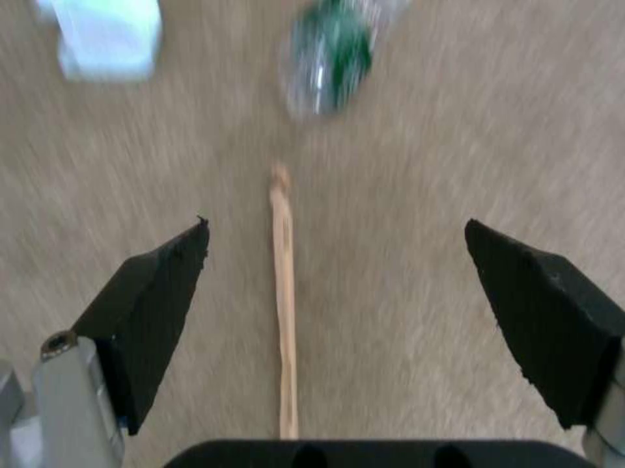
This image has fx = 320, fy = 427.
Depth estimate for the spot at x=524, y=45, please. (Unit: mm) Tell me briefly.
Its depth is about 367 mm.

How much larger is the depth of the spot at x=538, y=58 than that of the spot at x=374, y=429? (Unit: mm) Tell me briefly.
The spot at x=538, y=58 is 117 mm farther back.

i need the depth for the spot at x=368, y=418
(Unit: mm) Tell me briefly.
254 mm or so.

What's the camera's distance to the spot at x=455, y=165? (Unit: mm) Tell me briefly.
315 mm from the camera.

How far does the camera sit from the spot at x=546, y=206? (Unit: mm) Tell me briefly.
339 mm from the camera.

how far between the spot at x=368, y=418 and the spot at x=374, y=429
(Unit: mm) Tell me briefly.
Roughly 8 mm.

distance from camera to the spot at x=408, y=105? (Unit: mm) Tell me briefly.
About 311 mm from the camera.

